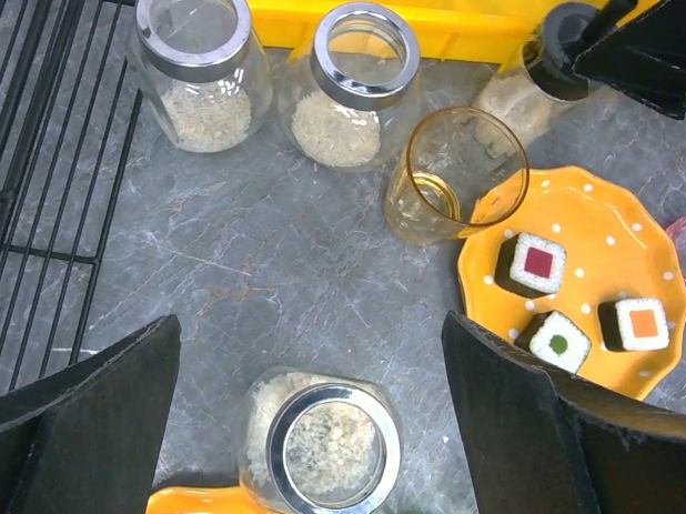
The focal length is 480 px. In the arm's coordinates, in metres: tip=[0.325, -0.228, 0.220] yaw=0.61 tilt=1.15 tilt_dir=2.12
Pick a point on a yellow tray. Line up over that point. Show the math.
Yellow tray: at (576, 210)
Spot straight below the gripper: (279, 368)
Offset right in the picture: about 0.248 m
Offset up in the picture: about 0.132 m
Picture right, in the arm's axes = (cos(yaw), sin(yaw)) = (cos(0.61), sin(0.61)) = (0.820, 0.573)
Picture up, in the arm's axes = (-sin(yaw), cos(yaw)) = (-0.573, 0.820)
Move = offset right * picture right + offset up * picture up = 0.248 * (0.820, 0.573) + 0.132 * (-0.573, 0.820) = (0.128, 0.250) m
Target = tip + move = (0.325, -0.228) + (0.128, 0.250) = (0.453, 0.022) m
Length of the move = sqrt(0.128^2 + 0.250^2) = 0.281 m
Already lined up (within 0.02 m)? 0.281 >= 0.02, so no
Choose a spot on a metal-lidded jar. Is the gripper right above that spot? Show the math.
Metal-lidded jar: at (319, 441)
Spot straight below the gripper: (279, 368)
Offset right in the picture: about 0.016 m
Offset up in the picture: about -0.042 m
Picture right, in the arm's axes = (cos(yaw), sin(yaw)) = (cos(0.61), sin(0.61)) = (0.820, 0.573)
Picture up, in the arm's axes = (-sin(yaw), cos(yaw)) = (-0.573, 0.820)
Move = offset right * picture right + offset up * picture up = 0.016 * (0.820, 0.573) + (-0.042) * (-0.573, 0.820) = (0.037, -0.025) m
Target = tip + move = (0.325, -0.228) + (0.037, -0.025) = (0.362, -0.253) m
Length of the move = sqrt(0.037^2 + (-0.025)^2) = 0.045 m
Lined up (within 0.02 m)? 0.045 >= 0.02, so no
